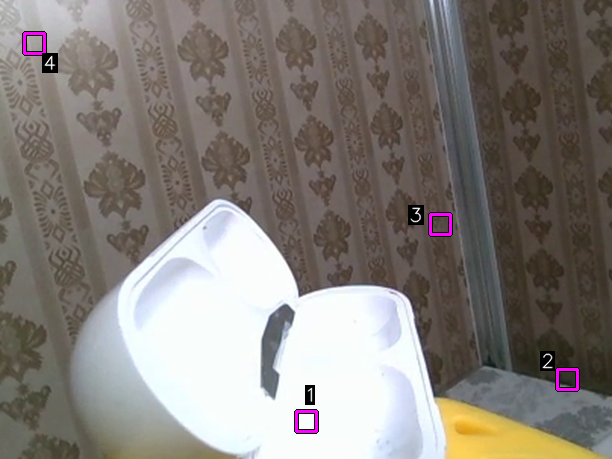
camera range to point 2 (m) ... 0.951
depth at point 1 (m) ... 0.067
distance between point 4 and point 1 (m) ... 0.653
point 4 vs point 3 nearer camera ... point 4
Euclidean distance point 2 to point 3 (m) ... 0.328
